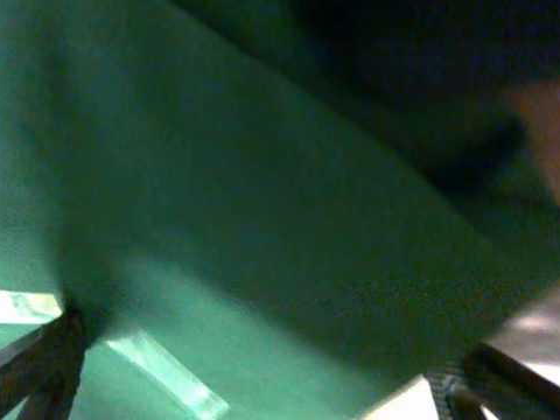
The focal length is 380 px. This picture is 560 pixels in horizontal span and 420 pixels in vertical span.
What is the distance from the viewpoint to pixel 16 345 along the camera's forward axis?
0.068 metres

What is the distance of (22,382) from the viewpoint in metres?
0.064

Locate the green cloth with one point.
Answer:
[235,210]

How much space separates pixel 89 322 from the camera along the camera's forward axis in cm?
10.7

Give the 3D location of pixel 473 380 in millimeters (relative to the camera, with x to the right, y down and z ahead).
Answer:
(39, 35, 80)

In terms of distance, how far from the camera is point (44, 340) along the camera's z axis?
72 mm

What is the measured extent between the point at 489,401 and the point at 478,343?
11 mm

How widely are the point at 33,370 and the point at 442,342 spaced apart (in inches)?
3.40

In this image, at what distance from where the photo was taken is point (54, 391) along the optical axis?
0.078 metres

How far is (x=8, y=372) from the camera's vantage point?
6.0 cm

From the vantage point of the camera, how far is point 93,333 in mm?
108

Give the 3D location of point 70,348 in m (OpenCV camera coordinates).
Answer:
(-0.047, 0.031, 0.081)

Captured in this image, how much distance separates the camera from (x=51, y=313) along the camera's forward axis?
0.358 ft
